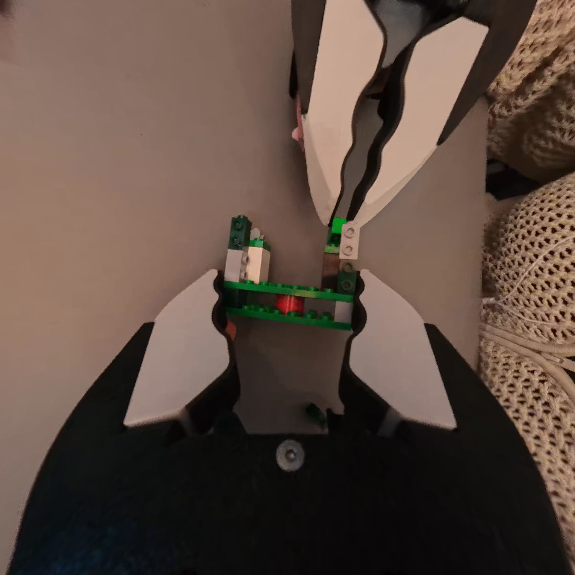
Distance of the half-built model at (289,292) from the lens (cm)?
11.4cm
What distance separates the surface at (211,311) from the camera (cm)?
9.4cm
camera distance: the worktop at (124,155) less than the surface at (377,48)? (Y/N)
N
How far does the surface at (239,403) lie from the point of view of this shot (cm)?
15.4cm
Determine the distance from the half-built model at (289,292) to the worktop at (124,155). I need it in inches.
4.3in
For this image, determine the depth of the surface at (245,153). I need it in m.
0.151m
